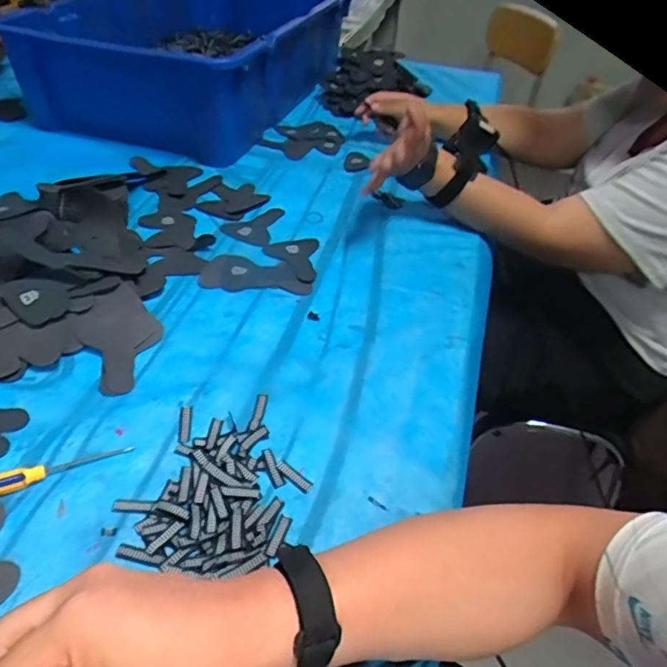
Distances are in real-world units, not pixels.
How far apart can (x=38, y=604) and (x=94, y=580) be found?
3.6cm

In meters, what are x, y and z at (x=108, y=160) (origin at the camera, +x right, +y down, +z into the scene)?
(-0.355, -0.273, 0.852)

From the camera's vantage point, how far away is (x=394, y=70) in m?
1.081

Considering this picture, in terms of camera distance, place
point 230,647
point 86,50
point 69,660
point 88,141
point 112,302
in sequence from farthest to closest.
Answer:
point 88,141 → point 86,50 → point 112,302 → point 230,647 → point 69,660

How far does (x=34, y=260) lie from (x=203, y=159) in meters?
0.419

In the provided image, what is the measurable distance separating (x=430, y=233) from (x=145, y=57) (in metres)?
0.493

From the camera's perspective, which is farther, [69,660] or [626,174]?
[626,174]

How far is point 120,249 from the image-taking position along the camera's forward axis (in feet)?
2.083

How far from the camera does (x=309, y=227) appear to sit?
2.421ft

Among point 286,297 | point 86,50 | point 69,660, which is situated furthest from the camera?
point 86,50

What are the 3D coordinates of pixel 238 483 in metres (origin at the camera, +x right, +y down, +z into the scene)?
(-0.078, 0.122, 0.446)

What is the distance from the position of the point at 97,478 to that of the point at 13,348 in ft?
0.585

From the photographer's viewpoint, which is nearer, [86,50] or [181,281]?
[181,281]

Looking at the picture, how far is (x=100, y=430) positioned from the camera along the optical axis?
47.7 centimetres

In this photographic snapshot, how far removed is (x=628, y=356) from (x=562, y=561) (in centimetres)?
49.0

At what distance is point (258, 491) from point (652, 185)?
1.769 ft

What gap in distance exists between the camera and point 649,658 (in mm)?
317

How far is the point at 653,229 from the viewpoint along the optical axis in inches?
24.98

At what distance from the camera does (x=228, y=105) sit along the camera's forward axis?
0.830m

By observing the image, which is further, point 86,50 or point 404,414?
point 86,50

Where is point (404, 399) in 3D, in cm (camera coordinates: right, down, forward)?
(6.8, 6.3, 52.4)

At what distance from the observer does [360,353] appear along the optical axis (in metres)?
0.560

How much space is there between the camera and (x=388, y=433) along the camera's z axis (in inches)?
19.36
